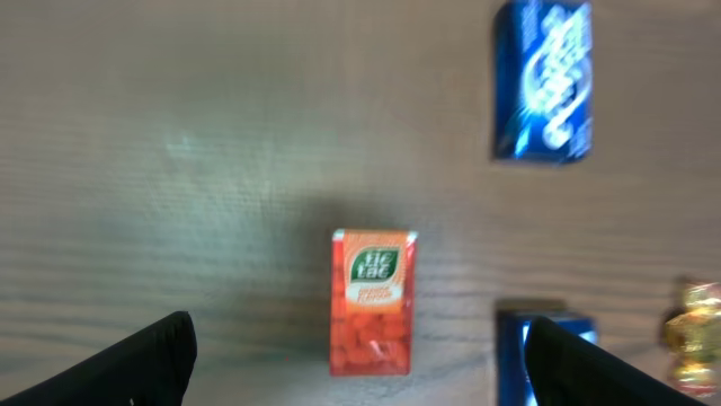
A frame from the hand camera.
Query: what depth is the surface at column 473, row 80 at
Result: 19.4 centimetres
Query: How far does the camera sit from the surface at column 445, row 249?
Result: 18.5 centimetres
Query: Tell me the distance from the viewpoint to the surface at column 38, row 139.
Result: 16.0 centimetres
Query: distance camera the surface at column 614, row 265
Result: 20.0 centimetres
